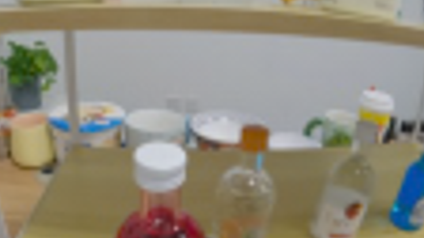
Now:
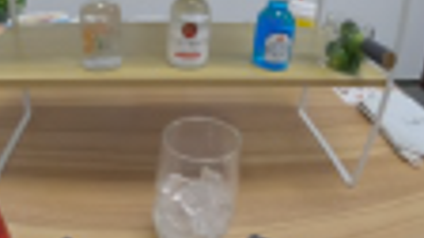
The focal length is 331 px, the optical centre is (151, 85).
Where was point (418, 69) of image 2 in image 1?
out of view
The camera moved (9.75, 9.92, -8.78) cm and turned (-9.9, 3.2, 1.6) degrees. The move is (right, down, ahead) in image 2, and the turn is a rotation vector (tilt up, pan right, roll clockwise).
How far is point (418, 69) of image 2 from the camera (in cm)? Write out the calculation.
In image 1: out of view, so can't triangulate
Depth ~ 230.2 cm
